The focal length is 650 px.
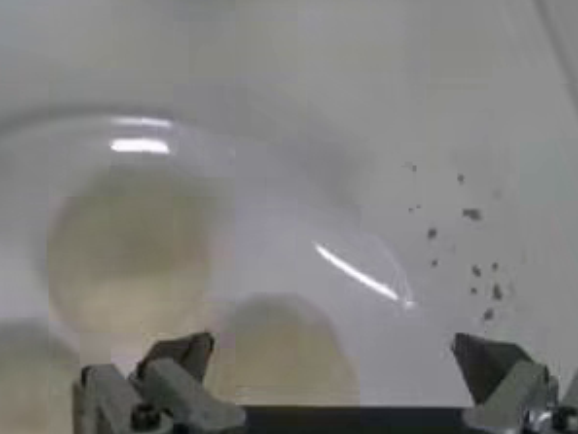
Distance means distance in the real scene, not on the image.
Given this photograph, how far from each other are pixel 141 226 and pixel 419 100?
226 millimetres

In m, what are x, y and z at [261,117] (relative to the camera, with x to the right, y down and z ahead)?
(-0.017, -0.062, 0.401)

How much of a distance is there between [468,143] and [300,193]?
0.159 meters

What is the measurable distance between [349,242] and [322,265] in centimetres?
2.1

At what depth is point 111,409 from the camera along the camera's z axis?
0.156 metres

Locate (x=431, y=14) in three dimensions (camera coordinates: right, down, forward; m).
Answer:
(0.111, -0.158, 0.496)

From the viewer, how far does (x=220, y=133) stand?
38.6 centimetres

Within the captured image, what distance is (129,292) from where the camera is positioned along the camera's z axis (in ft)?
1.071

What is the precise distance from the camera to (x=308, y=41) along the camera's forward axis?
1.439 feet

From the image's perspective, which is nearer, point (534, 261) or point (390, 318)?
point (390, 318)

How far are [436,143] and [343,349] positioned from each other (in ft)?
0.562

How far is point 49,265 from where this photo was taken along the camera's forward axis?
0.316 meters

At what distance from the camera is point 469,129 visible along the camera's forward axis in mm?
465

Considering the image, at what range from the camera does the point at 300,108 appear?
1.365 ft

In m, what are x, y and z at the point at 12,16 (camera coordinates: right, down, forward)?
(-0.156, -0.113, 0.363)

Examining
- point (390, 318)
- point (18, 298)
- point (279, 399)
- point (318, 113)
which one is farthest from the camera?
point (318, 113)

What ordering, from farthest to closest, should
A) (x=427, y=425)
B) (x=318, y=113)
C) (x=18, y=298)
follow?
(x=318, y=113) > (x=18, y=298) > (x=427, y=425)

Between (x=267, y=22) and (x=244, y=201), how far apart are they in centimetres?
14.2

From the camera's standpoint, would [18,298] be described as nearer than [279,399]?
Yes

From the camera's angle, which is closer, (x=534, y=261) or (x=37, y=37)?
(x=37, y=37)

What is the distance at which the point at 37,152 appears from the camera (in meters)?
0.319

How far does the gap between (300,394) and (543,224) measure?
0.229 metres

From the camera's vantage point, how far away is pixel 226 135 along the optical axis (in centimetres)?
38.7
